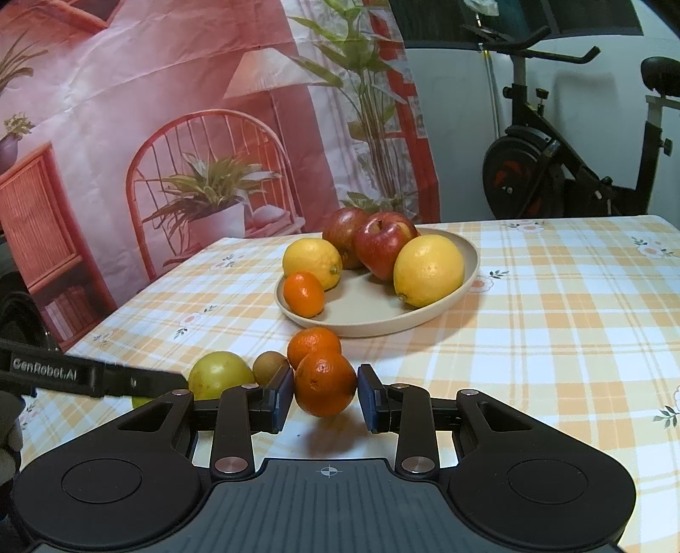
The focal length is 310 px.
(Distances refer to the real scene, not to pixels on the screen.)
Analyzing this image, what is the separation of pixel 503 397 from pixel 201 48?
850mm

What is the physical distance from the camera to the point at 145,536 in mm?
34

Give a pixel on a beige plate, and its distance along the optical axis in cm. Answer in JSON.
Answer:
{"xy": [361, 306], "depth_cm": 27.9}

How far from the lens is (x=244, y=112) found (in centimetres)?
64.9

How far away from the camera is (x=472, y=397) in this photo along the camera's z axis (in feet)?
0.278

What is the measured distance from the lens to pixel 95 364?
0.390 feet

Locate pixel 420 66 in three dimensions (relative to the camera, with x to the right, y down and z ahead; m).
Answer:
(0.434, -1.050, 1.108)

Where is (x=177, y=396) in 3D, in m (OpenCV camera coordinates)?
(-0.045, 0.030, 0.086)

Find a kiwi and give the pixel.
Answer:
(269,365)

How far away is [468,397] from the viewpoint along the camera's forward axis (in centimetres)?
8.5

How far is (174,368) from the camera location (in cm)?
27.6

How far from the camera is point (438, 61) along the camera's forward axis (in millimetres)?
1104

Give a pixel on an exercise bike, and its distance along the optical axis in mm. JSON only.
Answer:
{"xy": [552, 169], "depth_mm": 875}

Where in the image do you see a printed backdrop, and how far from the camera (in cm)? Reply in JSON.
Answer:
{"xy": [169, 127], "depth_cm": 58.0}

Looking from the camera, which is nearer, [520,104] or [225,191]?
[225,191]

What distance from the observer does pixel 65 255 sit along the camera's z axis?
1.789 ft

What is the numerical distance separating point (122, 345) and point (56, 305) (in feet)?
1.432

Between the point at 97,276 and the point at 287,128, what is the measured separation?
23.19 inches

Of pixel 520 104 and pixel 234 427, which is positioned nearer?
pixel 234 427

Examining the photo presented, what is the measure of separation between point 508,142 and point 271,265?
115.4cm

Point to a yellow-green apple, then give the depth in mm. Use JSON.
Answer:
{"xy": [219, 374], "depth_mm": 182}
